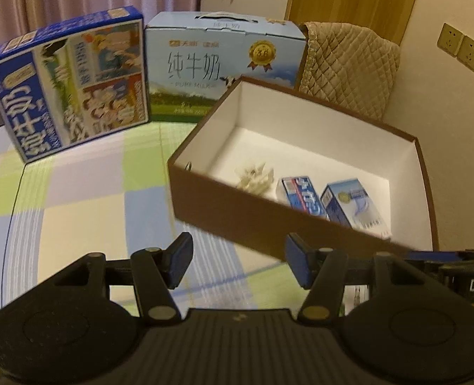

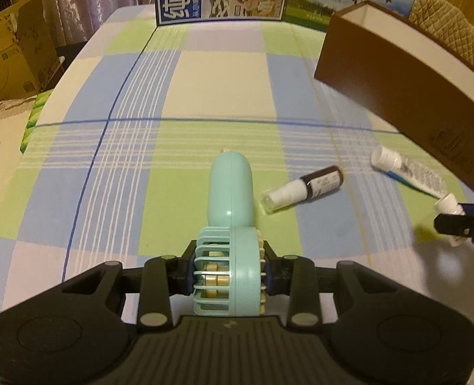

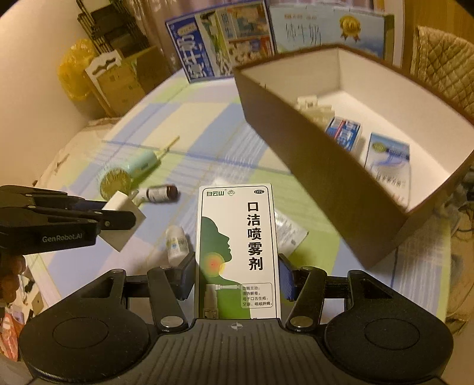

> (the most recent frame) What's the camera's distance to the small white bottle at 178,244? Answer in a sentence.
The estimated depth of the small white bottle at 178,244 from the camera is 25.4 cm.
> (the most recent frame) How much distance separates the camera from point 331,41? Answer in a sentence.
Point 331,41 has a depth from the camera of 33.7 cm.
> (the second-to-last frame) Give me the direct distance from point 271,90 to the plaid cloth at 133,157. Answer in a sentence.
Measured in 3D, the distance from point 271,90 to the plaid cloth at 133,157 is 21.0 cm.
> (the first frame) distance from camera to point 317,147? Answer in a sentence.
Point 317,147 lies at roughly 47.9 cm from the camera.
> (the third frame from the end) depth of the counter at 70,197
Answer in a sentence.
Relative to the camera, the counter at 70,197 sits at a depth of 36.6 cm.
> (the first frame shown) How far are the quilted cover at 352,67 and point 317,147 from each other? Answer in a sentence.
The 3D distance between the quilted cover at 352,67 and point 317,147 comes to 34.8 cm.
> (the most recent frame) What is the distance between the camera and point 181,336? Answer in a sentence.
Looking through the camera, point 181,336 is about 5.1 cm away.
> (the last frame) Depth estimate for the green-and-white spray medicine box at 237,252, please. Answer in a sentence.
The green-and-white spray medicine box at 237,252 is at a depth of 12.9 cm.
